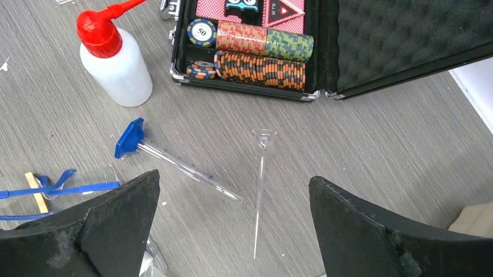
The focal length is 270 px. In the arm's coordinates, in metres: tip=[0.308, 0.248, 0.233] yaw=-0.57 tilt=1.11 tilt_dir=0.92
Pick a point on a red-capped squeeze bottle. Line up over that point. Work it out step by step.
Red-capped squeeze bottle: at (112, 60)
Spot straight below the gripper: (210, 195)
Error right in the picture ≈ -0.107 m
Error up in the picture ≈ 0.124 m
Picture right, in the arm's axes = (cos(yaw), sin(yaw)) = (cos(-0.57), sin(-0.57)) = (0.842, -0.540)
Picture up, in the arm's axes = (-sin(yaw), cos(yaw)) = (0.540, 0.842)
Move = error right × picture right + error up × picture up = -0.107 × (0.842, -0.540) + 0.124 × (0.540, 0.842) = (-0.023, 0.162) m
New position = tip + move = (0.308, 0.248) + (-0.023, 0.162) = (0.285, 0.410) m
Length of the move = √((-0.023)² + 0.162²) = 0.164 m
Lined up before the move (within 0.02 m)? 0.164 ≥ 0.02, so no
